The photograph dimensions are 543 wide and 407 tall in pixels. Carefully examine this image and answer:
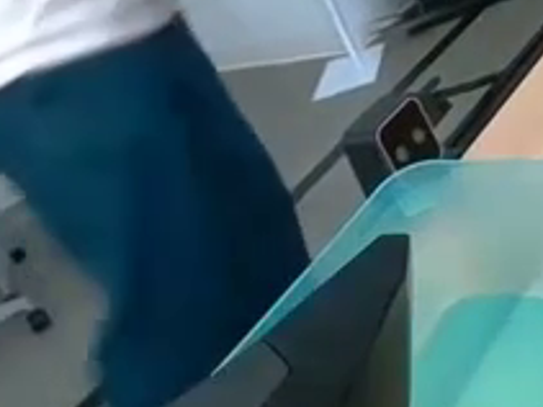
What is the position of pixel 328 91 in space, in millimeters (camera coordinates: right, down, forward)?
(232, -446, 3315)

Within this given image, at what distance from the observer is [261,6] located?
12.342ft

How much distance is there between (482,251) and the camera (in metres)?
0.366

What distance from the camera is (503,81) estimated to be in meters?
0.552

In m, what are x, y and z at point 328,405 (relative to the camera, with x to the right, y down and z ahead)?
(0.004, 0.015, 0.064)

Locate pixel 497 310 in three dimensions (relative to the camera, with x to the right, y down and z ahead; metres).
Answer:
(0.101, 0.048, 0.364)

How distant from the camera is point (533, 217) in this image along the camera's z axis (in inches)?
13.12

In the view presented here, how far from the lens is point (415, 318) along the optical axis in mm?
386

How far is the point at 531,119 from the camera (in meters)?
0.490

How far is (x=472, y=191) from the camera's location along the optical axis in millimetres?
348

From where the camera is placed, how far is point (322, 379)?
6.8cm

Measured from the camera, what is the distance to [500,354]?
13.48 inches
